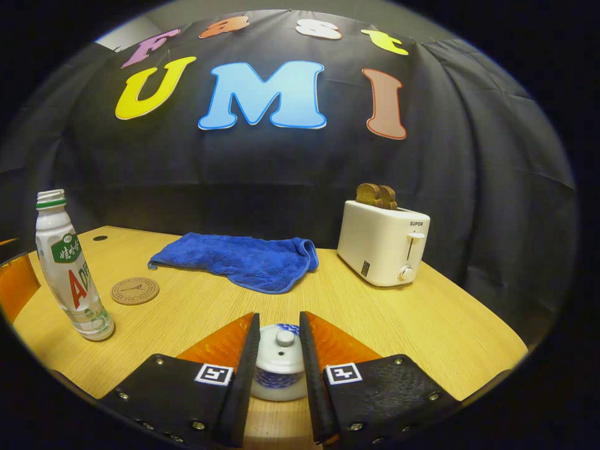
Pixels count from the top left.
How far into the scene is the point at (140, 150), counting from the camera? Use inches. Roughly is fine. 17 in
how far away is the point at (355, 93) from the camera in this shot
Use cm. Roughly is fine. 50 cm
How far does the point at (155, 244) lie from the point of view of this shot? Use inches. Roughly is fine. 18 in
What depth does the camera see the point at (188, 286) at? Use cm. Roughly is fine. 30 cm
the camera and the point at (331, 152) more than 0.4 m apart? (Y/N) Y
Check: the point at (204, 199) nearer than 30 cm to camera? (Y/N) N
